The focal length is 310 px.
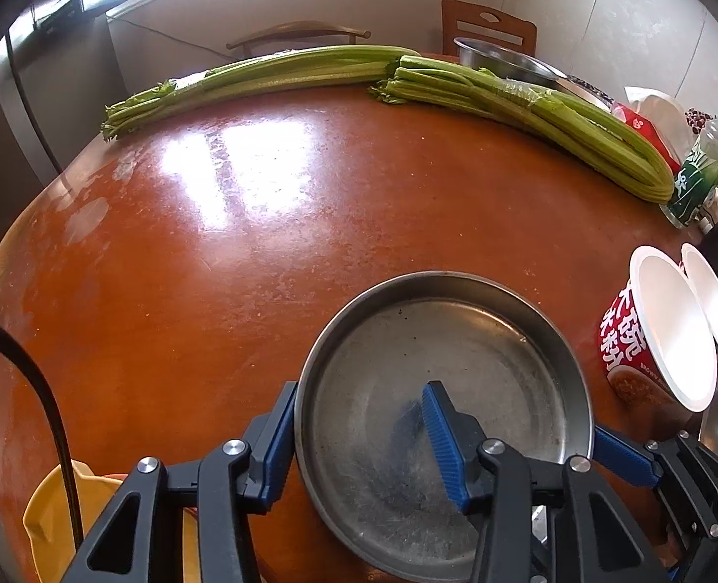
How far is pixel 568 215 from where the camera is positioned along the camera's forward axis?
21.0cm

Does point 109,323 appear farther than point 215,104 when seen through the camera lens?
No

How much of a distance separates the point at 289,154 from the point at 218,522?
9.50 inches

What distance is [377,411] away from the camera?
12.0cm

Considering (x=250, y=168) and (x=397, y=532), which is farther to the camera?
(x=250, y=168)

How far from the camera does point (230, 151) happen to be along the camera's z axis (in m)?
0.227

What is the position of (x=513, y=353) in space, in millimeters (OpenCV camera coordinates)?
(77, 30, 135)

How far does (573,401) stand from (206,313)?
0.196 meters

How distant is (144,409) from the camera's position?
0.119 meters

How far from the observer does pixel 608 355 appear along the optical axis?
5.31 inches

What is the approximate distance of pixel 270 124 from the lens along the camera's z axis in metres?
0.252

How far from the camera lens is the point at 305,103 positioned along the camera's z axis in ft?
0.909

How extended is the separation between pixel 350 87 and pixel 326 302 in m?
0.292

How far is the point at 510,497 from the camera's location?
0.171 ft

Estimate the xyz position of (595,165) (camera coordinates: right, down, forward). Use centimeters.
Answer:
(27.3, -15.3, 25.1)

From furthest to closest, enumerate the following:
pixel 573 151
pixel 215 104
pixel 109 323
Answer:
pixel 215 104
pixel 573 151
pixel 109 323

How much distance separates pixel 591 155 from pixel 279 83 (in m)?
0.366

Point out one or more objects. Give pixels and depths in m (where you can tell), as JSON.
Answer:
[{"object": "shallow steel plate", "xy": [377, 368], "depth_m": 0.128}, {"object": "steel basin", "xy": [507, 66]}, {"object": "yellow container", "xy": [47, 518]}, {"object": "reddish-brown tabletop", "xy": [270, 242], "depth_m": 0.175}]
